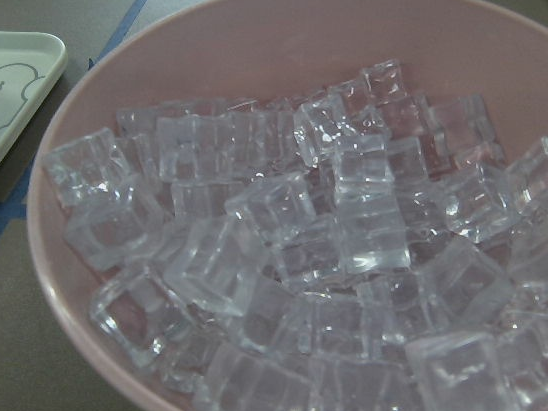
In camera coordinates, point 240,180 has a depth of 0.20m.
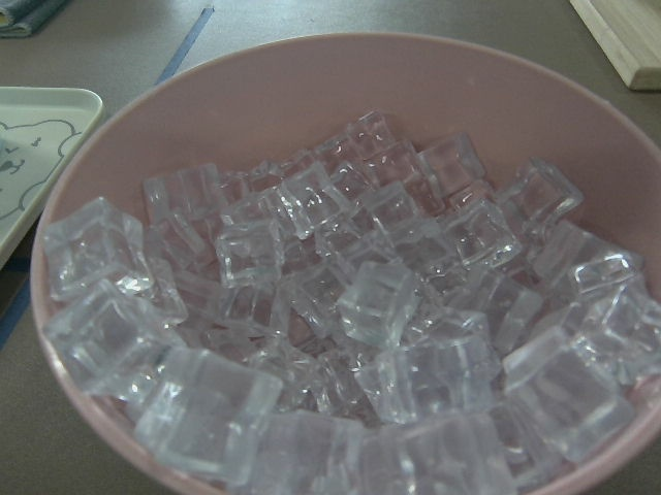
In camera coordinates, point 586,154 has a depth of 0.19m.
